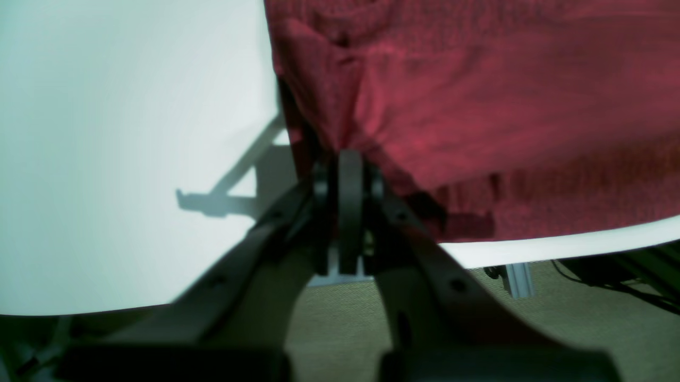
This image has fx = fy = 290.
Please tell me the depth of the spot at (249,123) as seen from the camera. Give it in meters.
About 0.163 meters from the camera.
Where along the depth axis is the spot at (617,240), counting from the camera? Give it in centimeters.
Estimated at 15.5 centimeters.
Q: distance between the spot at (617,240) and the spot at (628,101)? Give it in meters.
Estimated: 0.073 meters.
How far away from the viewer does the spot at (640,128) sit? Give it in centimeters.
Maybe 14.2 centimeters.
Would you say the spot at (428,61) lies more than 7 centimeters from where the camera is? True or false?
True
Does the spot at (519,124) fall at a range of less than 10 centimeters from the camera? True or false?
False
